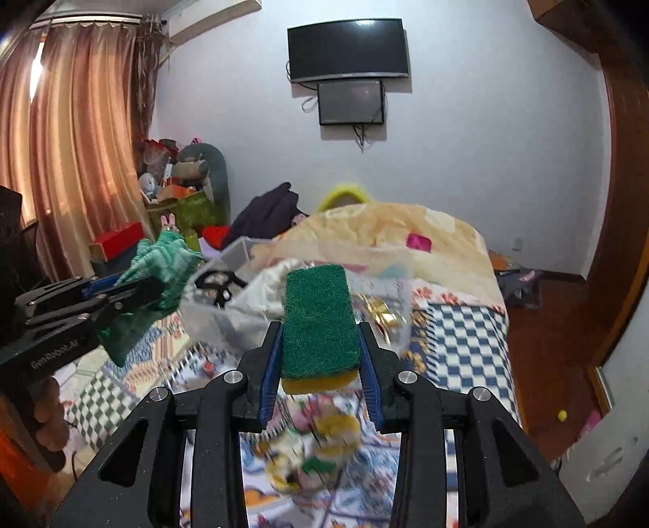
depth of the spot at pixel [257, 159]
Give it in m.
~1.634 metres
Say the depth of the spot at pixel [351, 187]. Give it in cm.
~156.6 centimetres
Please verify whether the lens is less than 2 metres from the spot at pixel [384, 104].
yes
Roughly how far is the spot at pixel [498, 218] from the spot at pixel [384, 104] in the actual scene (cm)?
~105.1 centimetres
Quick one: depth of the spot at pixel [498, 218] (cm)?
~135.1 centimetres
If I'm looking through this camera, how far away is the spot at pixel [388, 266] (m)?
~0.319 metres
